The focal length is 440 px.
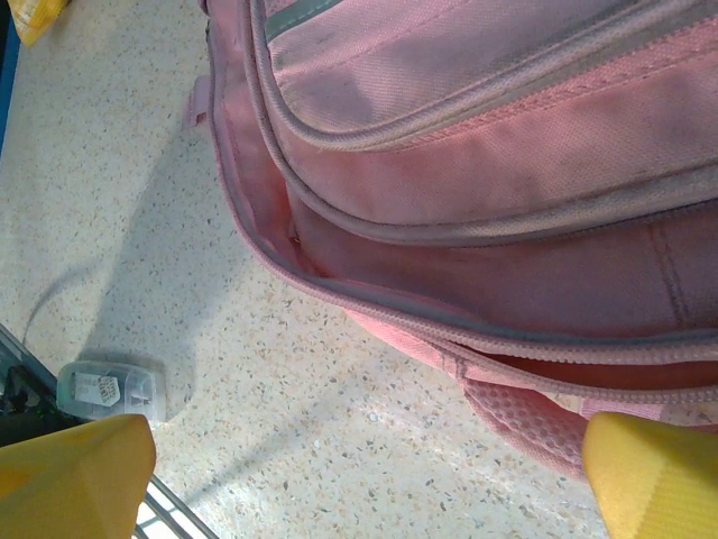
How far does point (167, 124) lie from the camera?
0.330 m

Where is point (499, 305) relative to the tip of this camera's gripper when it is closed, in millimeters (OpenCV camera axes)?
(38, -25, 32)

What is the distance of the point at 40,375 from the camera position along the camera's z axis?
1.392ft

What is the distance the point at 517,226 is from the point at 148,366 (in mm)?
302

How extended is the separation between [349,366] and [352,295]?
0.353 feet

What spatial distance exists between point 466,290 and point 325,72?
3.18 inches

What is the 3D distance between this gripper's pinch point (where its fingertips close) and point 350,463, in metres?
0.153

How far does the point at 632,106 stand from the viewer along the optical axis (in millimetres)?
103

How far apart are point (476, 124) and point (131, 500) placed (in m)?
0.123

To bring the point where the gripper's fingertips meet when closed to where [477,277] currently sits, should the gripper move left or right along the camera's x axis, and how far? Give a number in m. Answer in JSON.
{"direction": "right", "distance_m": 0.033}

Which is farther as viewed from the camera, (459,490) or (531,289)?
(459,490)

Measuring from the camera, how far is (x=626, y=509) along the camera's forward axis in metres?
0.080

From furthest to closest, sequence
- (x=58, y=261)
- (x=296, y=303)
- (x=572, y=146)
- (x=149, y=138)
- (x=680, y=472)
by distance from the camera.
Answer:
(x=58, y=261)
(x=149, y=138)
(x=296, y=303)
(x=572, y=146)
(x=680, y=472)

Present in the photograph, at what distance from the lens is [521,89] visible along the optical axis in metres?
0.109

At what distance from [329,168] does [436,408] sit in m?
0.122

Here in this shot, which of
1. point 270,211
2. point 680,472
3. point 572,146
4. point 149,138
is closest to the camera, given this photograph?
point 680,472

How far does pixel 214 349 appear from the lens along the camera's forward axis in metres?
0.291

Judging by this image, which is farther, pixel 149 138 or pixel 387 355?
pixel 149 138

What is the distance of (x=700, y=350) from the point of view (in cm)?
9.3

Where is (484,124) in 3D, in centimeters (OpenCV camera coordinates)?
(3.5, -4.2, 12.3)

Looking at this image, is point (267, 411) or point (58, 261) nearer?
point (267, 411)

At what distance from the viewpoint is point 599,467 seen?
8.8 centimetres

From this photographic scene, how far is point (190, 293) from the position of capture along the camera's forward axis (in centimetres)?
30.7

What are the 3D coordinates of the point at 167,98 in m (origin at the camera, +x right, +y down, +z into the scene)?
(-0.147, -0.133, 0.331)

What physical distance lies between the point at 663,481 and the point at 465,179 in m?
0.087

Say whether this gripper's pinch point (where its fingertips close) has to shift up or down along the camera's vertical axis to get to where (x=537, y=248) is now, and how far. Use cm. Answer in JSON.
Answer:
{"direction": "up", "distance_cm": 4.2}

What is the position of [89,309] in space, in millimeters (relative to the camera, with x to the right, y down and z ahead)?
(-237, 31, 380)
